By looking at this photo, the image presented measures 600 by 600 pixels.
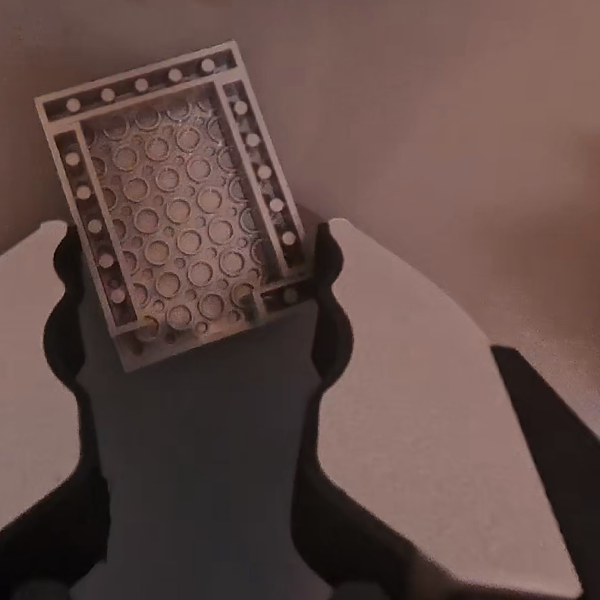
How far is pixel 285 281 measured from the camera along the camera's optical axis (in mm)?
134

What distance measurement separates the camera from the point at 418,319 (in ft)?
0.334

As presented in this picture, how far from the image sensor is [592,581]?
6.9cm

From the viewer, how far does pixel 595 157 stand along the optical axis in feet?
0.505

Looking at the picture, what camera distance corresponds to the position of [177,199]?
140 millimetres

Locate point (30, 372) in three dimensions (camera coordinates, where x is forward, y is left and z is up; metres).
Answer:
(0.082, 0.039, -0.010)

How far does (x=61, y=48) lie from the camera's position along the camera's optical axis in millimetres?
168

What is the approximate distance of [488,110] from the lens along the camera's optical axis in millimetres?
157

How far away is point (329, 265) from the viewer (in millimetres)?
124

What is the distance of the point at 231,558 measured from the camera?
0.155m
